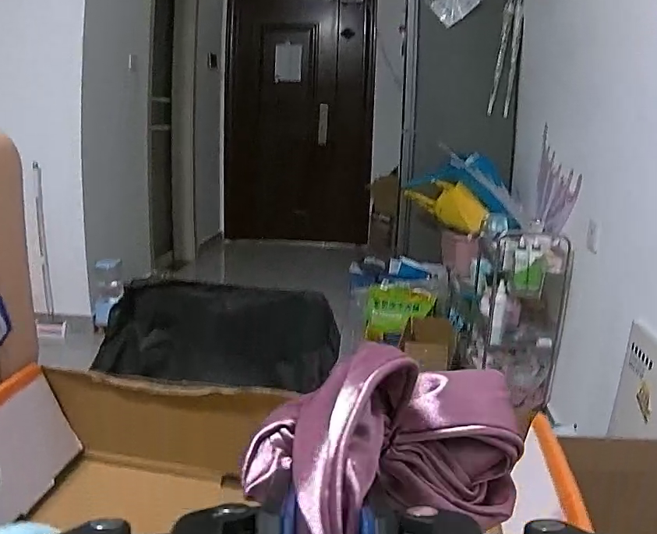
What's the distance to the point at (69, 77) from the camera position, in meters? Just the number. 2.38
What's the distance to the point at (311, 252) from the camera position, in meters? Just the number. 4.50
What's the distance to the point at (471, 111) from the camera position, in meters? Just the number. 2.73
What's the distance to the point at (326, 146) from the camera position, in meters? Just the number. 4.56
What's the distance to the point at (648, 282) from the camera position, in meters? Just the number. 1.19
